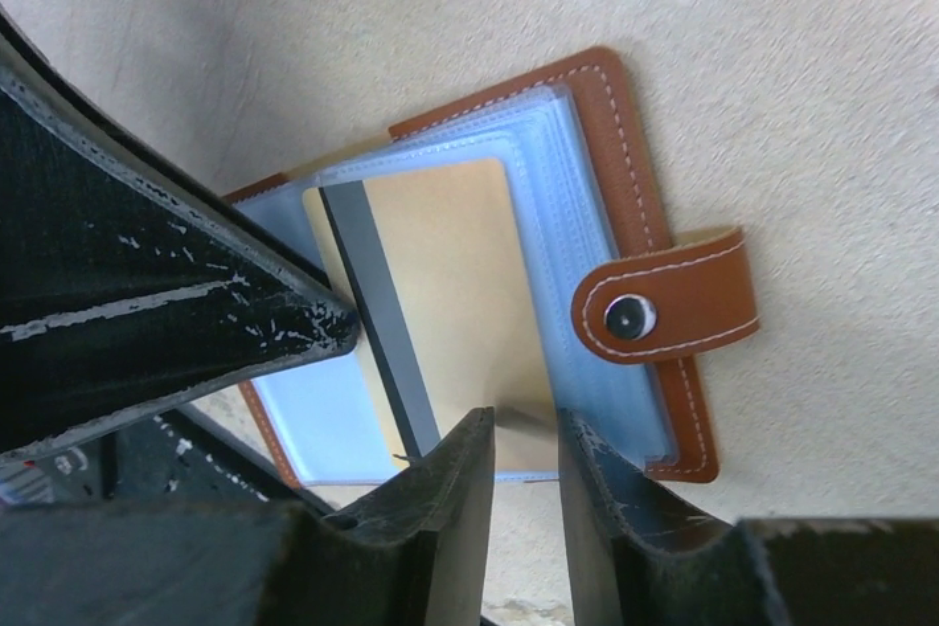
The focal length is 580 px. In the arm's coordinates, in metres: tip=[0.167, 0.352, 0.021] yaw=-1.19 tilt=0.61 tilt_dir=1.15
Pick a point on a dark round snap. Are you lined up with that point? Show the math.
Dark round snap: pixel (631, 316)
Going straight down, the gripper lands at: (531, 419)
Error right in the image ≈ 0.029 m
Error up in the image ≈ 0.040 m
Image right, in the arm's axes = (cos(yaw), sin(yaw)) = (cos(-1.19), sin(-1.19)) = (0.372, -0.928)
Image up, in the arm's axes = (-sin(yaw), cos(yaw)) = (0.928, 0.372)
Move = error right × image right + error up × image up = 0.029 × (0.372, -0.928) + 0.040 × (0.928, 0.372) = (0.048, -0.012) m
Target = tip + move = (0.167, 0.352) + (0.048, -0.012) = (0.215, 0.340) m
Length of the move = √(0.048² + (-0.012)²) = 0.049 m
Lined up (within 0.02 m)? 0.049 ≥ 0.02, so no
